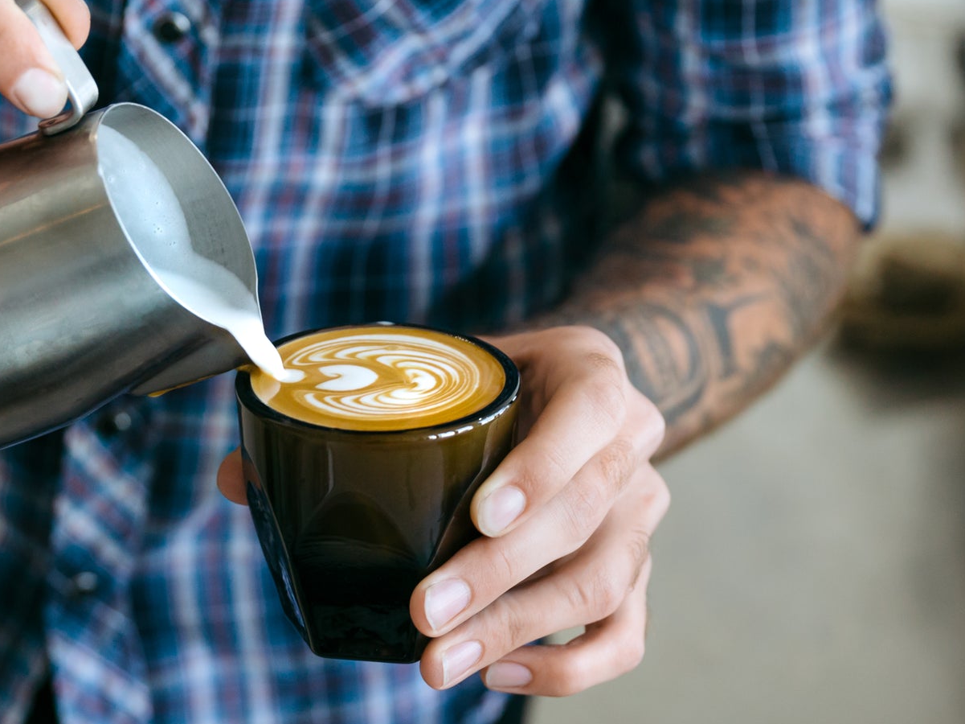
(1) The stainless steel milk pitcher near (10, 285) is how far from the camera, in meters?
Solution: 0.512 m
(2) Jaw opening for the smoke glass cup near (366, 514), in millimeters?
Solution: 71 mm
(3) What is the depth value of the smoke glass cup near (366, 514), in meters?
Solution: 0.542 m
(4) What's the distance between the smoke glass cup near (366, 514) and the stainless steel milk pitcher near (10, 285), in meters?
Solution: 0.113 m
